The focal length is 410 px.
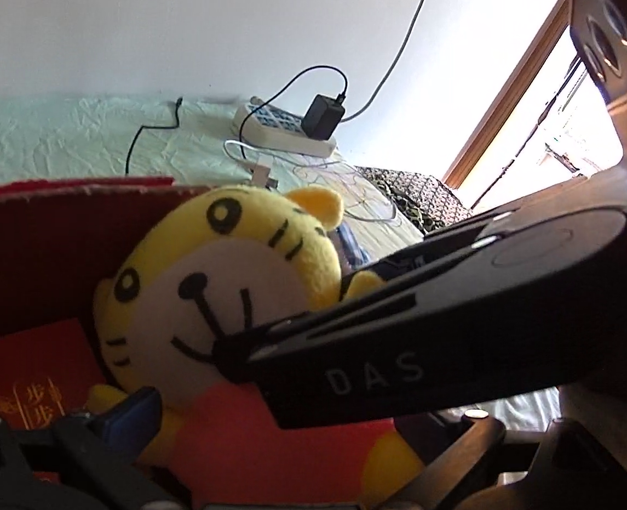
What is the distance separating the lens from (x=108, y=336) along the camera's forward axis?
15.2 cm

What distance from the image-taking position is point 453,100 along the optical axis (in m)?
1.151

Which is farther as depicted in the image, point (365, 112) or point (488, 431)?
point (365, 112)

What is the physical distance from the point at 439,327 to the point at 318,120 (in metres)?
0.581

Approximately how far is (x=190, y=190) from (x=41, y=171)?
25.7 centimetres

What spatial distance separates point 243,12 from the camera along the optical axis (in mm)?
563

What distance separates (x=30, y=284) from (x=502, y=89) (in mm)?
1523

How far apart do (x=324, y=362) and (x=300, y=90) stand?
30.59 inches

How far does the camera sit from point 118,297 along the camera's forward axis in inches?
6.11

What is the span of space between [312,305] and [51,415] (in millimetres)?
136

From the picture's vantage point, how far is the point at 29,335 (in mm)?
176

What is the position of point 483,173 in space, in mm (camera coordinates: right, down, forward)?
(695, -344, 1545)

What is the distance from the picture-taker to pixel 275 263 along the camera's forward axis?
15.7 centimetres

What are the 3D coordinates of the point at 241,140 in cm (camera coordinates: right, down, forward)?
(-10.5, -17.3, 58.9)

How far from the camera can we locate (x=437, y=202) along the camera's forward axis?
3.955 feet

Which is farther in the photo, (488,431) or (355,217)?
(355,217)

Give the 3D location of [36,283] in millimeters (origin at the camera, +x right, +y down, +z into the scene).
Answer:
(-138, 12, 169)

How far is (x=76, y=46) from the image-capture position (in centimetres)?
43.1

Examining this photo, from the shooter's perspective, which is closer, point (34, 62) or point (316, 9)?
point (34, 62)

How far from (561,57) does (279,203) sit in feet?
5.399

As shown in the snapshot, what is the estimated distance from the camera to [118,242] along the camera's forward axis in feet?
0.629

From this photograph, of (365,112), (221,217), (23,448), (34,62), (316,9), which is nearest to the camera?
(23,448)

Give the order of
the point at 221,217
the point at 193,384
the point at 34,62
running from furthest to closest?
1. the point at 34,62
2. the point at 221,217
3. the point at 193,384
